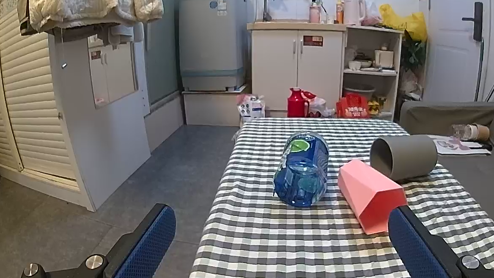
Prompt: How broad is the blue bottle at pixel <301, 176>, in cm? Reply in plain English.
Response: roughly 6.2 cm

